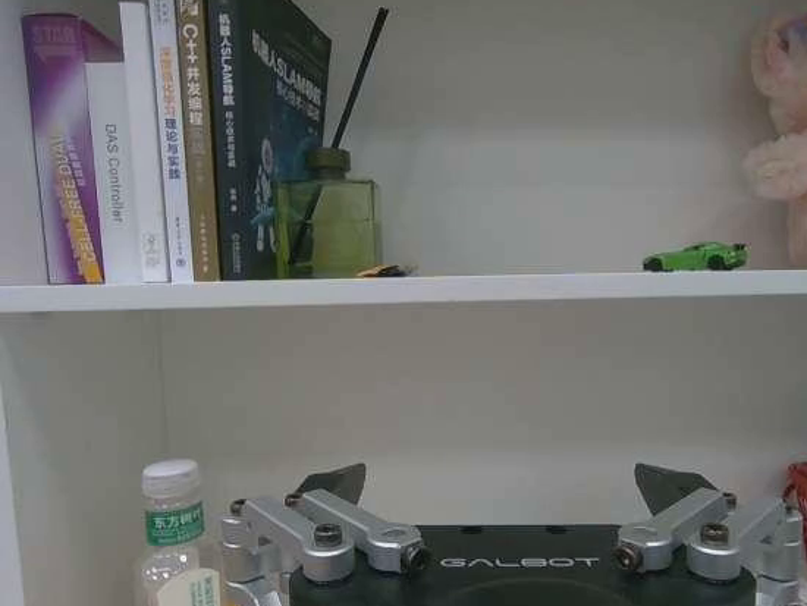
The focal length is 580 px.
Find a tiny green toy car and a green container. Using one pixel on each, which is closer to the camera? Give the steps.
Tiny green toy car: pixel (709, 254), depth ~ 46.3 cm
Green container: pixel (327, 213), depth ~ 51.6 cm
Depths: 46.3 < 51.6
Answer: tiny green toy car
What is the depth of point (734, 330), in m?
0.685
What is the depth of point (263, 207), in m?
0.483
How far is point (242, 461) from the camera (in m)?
0.660
